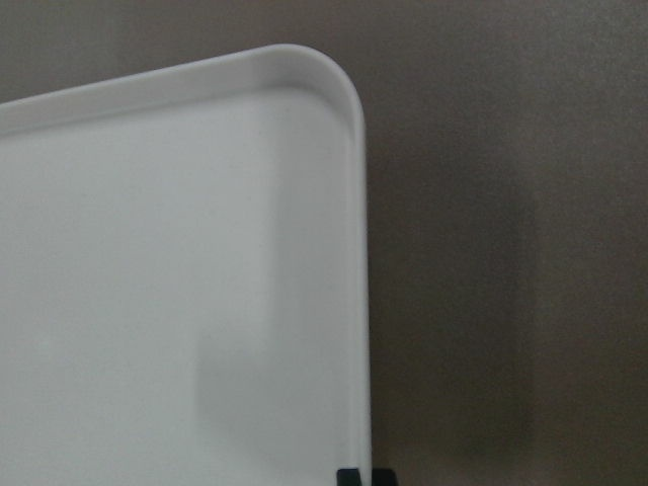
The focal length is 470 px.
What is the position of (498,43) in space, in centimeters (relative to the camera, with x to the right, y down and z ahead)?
(6.8, -7.7, 18.2)

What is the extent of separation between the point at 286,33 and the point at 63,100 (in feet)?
0.405

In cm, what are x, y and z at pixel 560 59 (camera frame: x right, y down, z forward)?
(8.7, -6.8, 17.3)

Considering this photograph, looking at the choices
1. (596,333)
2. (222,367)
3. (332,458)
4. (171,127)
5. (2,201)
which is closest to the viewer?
(596,333)

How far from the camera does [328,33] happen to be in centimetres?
21.2

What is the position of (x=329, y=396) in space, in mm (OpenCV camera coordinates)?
(2, 61, 184)

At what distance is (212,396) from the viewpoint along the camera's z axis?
20.1cm

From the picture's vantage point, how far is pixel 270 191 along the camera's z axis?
201 mm

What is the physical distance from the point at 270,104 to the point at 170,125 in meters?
0.053

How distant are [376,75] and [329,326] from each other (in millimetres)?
107

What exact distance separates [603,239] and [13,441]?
282 millimetres

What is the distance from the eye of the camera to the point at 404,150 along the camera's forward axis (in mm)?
189

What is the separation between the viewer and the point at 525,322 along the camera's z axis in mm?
166

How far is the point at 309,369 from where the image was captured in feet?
0.616

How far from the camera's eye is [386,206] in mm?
189

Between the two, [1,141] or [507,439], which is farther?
[1,141]

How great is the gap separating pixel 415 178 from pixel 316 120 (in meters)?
0.049

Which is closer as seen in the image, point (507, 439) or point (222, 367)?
point (507, 439)

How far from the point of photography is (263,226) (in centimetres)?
20.0

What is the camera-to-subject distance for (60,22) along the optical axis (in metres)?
0.287

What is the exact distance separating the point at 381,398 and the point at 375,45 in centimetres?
14.7

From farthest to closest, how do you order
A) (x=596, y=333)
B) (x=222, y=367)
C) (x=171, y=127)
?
(x=171, y=127), (x=222, y=367), (x=596, y=333)

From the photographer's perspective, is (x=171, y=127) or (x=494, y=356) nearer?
(x=494, y=356)
